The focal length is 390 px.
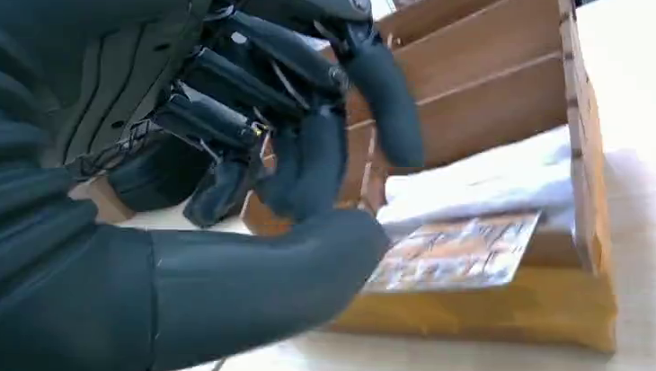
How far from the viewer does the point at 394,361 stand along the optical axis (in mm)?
193

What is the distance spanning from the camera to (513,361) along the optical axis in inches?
6.39

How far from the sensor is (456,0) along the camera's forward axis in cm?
22.6

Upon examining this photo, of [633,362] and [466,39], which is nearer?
[633,362]

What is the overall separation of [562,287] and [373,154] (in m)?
0.11

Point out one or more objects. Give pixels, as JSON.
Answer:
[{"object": "card", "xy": [456, 247]}]

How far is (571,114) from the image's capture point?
0.14m

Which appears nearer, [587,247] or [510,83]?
[587,247]

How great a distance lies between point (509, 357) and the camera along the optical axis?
0.540ft

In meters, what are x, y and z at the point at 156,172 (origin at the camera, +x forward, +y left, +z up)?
(0.652, 0.282, 0.020)

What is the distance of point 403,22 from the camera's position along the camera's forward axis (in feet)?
0.80

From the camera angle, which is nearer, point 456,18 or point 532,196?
point 532,196

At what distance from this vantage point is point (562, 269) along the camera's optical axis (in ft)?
0.43

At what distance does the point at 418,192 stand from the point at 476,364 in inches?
3.26

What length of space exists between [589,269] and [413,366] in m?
0.10

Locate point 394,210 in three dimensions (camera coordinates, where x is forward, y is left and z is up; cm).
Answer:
(19.2, -3.3, -1.3)

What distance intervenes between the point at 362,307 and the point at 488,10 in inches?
6.63

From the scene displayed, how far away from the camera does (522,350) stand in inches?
6.47
